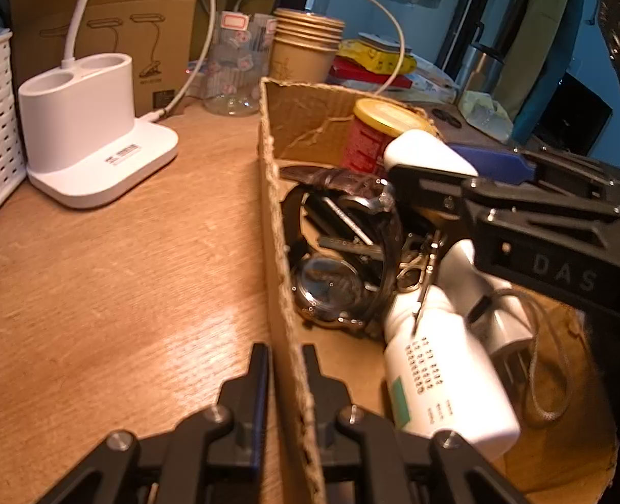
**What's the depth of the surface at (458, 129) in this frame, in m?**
I'd estimate 0.464 m.

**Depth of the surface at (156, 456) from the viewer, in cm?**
It's roughly 5.8 cm from the lens.

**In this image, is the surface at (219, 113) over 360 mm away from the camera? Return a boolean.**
false

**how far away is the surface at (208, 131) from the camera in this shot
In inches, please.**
Estimated at 9.9 in.

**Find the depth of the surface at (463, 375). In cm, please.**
Its depth is about 9.3 cm.

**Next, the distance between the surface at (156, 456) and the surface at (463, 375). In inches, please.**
My estimate is 3.8 in.

